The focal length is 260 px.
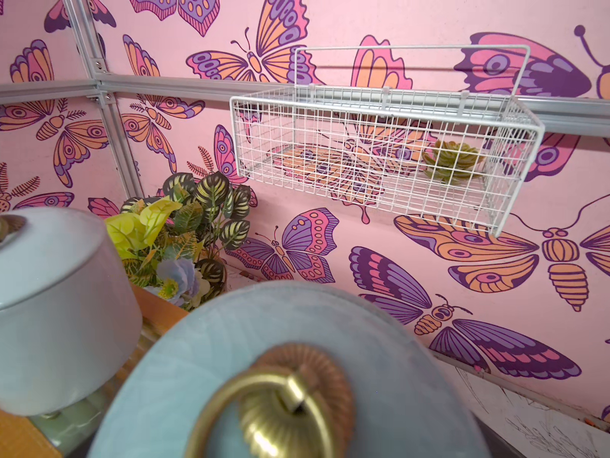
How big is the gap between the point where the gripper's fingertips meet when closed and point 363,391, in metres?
0.046

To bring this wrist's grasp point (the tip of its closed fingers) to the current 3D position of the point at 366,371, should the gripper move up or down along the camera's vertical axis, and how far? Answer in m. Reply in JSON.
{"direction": "up", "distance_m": 0.019}

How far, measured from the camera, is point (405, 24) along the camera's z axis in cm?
33.2

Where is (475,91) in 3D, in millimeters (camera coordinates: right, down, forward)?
(213, -161, 334)

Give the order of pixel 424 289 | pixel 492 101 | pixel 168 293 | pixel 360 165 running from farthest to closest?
pixel 424 289 → pixel 360 165 → pixel 492 101 → pixel 168 293

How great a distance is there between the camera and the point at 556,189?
34.5 cm

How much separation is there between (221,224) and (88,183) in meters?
0.447

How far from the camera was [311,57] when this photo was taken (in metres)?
0.392

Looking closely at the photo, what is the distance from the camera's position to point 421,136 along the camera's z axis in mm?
379

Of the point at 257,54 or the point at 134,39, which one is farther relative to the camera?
the point at 134,39

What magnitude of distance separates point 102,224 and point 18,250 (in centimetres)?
3.6

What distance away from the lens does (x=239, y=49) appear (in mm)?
431

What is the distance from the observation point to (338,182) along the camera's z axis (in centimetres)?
46.3

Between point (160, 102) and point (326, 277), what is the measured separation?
0.519 metres

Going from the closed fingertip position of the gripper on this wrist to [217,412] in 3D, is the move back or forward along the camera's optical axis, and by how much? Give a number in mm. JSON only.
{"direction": "back", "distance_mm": 47}

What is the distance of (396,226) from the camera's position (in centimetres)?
45.5

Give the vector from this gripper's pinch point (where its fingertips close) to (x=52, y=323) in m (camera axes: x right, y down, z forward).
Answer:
(-0.105, -0.011, 0.010)

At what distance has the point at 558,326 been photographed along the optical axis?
16.30 inches

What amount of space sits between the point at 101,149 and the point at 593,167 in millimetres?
923

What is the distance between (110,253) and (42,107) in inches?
25.02

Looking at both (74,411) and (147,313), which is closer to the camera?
(74,411)

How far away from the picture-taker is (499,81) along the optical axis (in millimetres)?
321

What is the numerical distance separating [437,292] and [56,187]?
33.00 inches

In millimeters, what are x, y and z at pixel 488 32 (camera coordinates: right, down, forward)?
(211, -211, 306)

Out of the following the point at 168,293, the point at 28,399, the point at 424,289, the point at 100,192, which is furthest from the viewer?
the point at 100,192

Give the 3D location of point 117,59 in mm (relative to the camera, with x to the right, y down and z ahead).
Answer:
(-424, -356, 548)

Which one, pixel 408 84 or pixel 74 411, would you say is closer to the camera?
pixel 74 411
